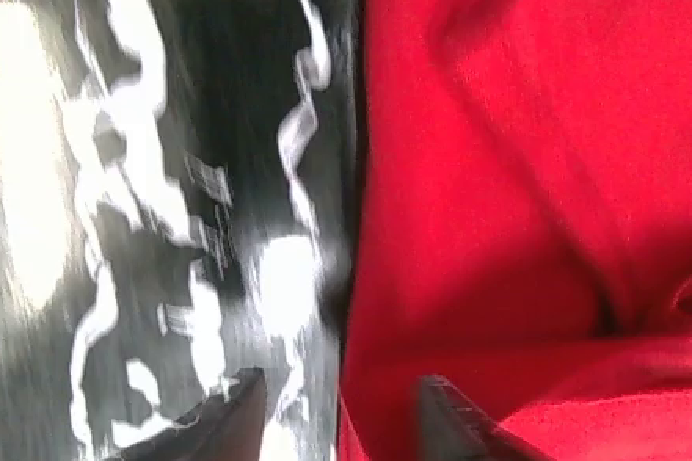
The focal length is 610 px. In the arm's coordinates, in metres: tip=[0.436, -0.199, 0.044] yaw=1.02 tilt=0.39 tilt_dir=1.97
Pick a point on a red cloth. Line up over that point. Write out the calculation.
Red cloth: pixel (592, 91)
Spot straight below the gripper: (319, 322)
Error right in the picture ~ 0.063 m
Error up in the picture ~ 0.064 m
Picture right, in the arm's axes = (cos(yaw), sin(yaw)) = (cos(1.02), sin(1.02)) = (0.523, 0.852)
Picture up, in the arm's axes = (-sin(yaw), cos(yaw)) = (-0.852, 0.523)
Move = error right * picture right + error up * picture up = 0.063 * (0.523, 0.852) + 0.064 * (-0.852, 0.523) = (-0.022, 0.087) m
Goal = tip + move = (0.436, -0.199) + (-0.022, 0.087) = (0.414, -0.112) m
Length of the move = sqrt((-0.022)**2 + 0.087**2) = 0.090 m
Lined up before moving (within 0.02 m)? 0.090 >= 0.02, so no
